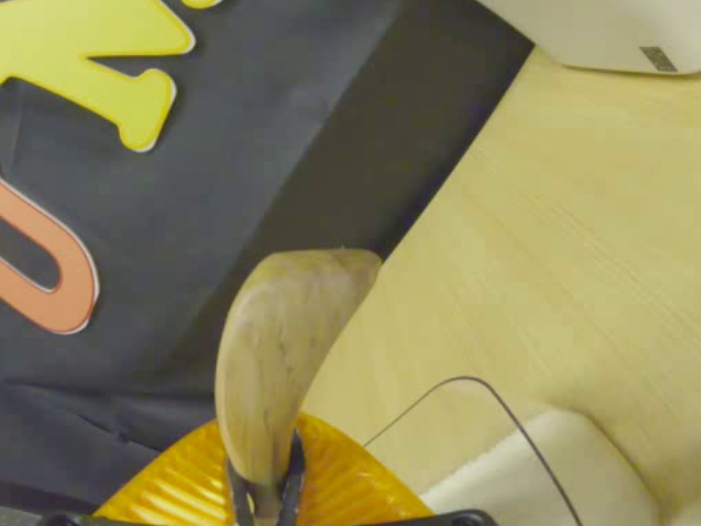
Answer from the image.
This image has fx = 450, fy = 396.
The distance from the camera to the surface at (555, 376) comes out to 31cm.
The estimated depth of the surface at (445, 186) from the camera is 57cm.
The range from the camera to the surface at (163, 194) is 54cm.
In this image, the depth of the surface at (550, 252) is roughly 37cm.
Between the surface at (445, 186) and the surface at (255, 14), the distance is 33cm.
